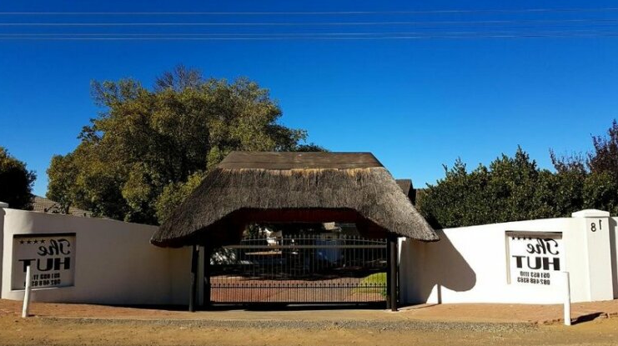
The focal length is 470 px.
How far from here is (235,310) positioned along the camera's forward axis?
12306mm

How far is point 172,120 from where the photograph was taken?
2237 cm

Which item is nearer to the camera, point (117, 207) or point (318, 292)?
point (318, 292)

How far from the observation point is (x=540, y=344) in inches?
294

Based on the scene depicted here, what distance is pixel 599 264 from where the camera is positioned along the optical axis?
409 inches

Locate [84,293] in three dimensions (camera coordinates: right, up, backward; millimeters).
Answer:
(-5422, -2902, -11323)

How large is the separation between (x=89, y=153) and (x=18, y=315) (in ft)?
56.3

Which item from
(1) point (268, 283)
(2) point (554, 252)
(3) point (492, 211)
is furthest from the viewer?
(1) point (268, 283)

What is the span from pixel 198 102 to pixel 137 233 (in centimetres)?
1212

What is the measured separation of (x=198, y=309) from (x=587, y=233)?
9.51 metres

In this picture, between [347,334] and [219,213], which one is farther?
[219,213]

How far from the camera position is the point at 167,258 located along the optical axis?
43.0 feet

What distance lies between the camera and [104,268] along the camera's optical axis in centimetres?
1173

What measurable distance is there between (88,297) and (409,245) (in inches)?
330

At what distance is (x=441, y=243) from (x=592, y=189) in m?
5.79

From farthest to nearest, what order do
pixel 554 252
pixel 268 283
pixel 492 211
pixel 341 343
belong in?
pixel 268 283, pixel 492 211, pixel 554 252, pixel 341 343

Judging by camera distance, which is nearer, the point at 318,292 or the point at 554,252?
the point at 554,252

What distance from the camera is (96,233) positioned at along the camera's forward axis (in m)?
11.6

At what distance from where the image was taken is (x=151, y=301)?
12763mm

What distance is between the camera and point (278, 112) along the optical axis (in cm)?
2589

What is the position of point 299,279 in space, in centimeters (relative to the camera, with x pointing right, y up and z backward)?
(-42, -488, -2146)

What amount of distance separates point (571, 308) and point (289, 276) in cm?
1383

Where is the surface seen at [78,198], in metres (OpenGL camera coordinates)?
(-12.17, -1.37, -24.77)
